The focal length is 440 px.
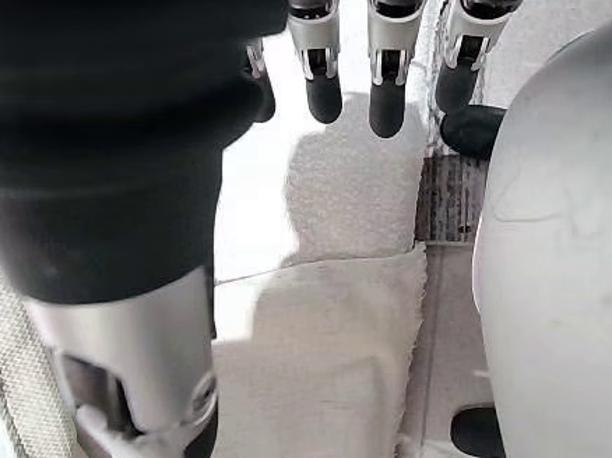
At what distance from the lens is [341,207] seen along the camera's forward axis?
0.40 meters

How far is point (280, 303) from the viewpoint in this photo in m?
0.39

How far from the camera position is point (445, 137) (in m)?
0.60

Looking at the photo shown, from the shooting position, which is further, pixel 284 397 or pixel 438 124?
pixel 438 124

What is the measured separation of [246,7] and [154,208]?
33 millimetres

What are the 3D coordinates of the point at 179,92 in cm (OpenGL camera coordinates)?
(-1.8, 2.0, -6.4)

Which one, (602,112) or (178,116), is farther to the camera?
(602,112)

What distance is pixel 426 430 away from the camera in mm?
682

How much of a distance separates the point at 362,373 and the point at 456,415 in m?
0.31

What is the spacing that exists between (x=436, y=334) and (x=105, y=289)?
25.46 inches

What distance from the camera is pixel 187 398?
84 mm

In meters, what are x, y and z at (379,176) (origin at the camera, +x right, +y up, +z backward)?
(0.069, 0.049, -0.407)

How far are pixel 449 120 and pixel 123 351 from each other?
58.2cm

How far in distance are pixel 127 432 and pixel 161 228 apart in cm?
4.0

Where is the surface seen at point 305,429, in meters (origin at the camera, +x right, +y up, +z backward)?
(0.000, -0.199, -0.439)

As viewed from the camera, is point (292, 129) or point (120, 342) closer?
point (120, 342)

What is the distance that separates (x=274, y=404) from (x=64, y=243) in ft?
1.27

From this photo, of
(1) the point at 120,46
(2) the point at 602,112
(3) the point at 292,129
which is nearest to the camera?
(1) the point at 120,46

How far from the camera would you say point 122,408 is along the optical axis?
0.08 m

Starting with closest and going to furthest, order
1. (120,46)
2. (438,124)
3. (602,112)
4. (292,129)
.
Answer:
(120,46) < (602,112) < (292,129) < (438,124)

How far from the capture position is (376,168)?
40.4 centimetres

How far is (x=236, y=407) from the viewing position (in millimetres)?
400

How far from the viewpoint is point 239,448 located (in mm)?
413
